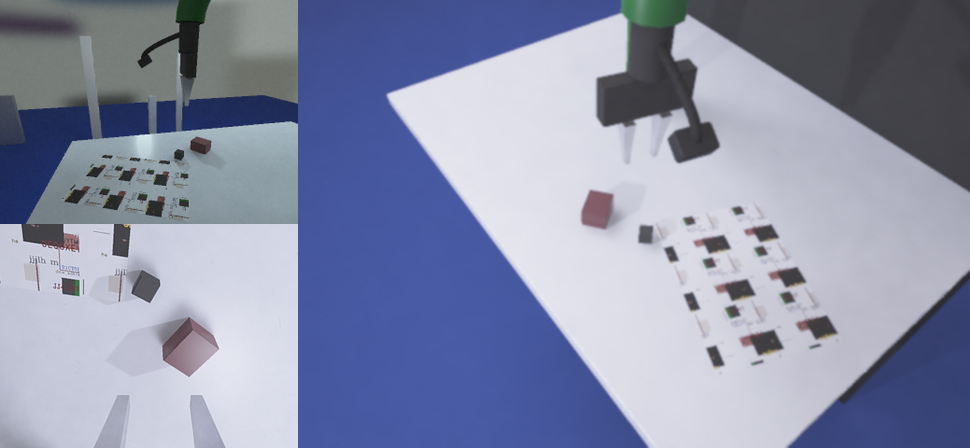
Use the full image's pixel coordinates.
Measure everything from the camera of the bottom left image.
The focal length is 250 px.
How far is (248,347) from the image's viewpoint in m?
0.350

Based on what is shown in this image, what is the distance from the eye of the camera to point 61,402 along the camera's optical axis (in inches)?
16.05

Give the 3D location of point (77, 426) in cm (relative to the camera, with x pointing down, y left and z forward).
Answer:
(15.5, 12.2, 43.6)

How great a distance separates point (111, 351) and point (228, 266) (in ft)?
0.632

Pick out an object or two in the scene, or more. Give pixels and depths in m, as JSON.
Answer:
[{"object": "block", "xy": [145, 286], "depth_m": 0.283}]

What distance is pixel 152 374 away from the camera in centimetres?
37.7

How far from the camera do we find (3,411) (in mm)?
419

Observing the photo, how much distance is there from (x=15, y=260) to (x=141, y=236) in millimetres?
147

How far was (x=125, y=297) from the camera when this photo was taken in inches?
12.44

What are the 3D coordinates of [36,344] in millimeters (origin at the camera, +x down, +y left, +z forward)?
(12, 154, 354)

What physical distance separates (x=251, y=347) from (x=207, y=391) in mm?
100

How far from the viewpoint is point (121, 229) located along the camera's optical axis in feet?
0.908

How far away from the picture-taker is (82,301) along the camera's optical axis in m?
0.320

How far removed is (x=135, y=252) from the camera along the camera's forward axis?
0.289 m
